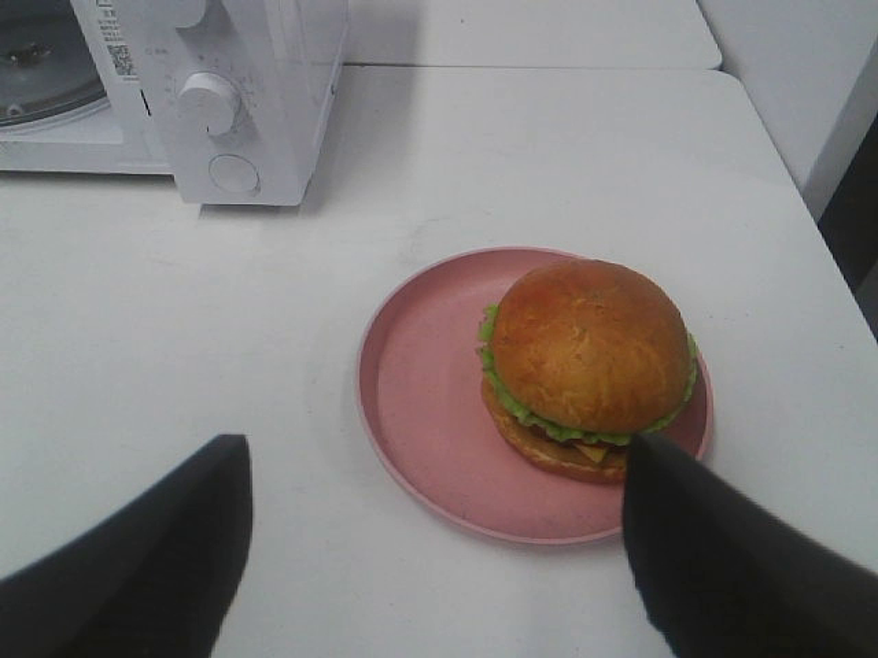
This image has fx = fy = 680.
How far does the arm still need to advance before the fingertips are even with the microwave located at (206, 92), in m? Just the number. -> 0.360
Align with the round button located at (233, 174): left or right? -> left
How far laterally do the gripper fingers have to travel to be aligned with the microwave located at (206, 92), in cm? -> left 14.1
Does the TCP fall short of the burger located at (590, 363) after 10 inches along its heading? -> no
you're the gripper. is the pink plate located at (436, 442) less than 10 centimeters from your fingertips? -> no
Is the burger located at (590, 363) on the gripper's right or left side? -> right
